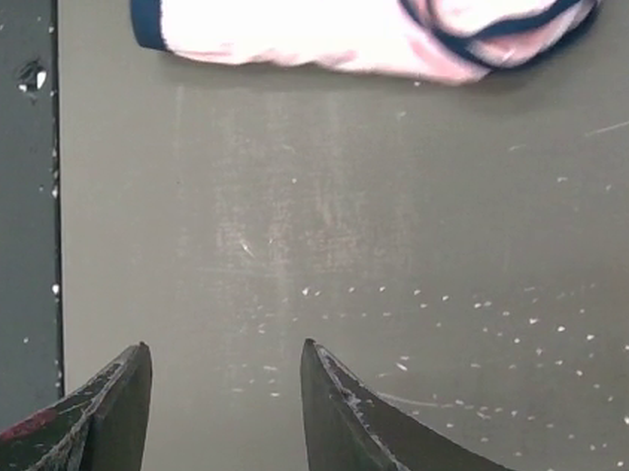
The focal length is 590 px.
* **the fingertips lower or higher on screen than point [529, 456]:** higher
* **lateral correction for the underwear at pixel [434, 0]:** right
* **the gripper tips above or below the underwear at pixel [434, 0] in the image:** below
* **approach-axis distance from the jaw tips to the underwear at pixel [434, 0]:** 18.0 cm
